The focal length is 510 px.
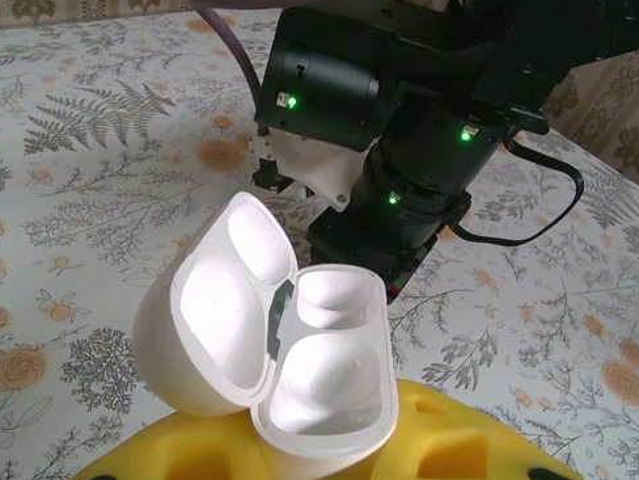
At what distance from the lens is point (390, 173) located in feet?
0.916

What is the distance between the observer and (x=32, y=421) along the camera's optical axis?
278 millimetres

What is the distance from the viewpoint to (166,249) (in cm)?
38.6

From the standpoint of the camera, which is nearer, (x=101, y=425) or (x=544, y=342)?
(x=101, y=425)

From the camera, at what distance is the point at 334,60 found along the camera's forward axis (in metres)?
0.232

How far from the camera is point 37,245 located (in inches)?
14.01

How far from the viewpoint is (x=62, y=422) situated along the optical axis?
0.926ft

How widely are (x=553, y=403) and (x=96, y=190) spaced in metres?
0.392

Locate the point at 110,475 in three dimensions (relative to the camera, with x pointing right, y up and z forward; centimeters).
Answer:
(-2.5, -2.9, 6.2)

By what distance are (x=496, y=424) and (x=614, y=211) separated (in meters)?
0.633

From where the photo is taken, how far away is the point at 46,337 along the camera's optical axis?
1.025 feet

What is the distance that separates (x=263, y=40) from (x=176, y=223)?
371 millimetres

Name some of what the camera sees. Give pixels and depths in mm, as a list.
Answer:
- open charging case [326,363]: 85 mm

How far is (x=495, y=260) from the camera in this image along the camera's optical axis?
1.595ft

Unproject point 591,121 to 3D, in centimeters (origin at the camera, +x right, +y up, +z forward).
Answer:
(40.0, 17.5, 74.8)

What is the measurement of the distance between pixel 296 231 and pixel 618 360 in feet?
0.973

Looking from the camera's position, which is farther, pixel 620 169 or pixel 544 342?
pixel 620 169
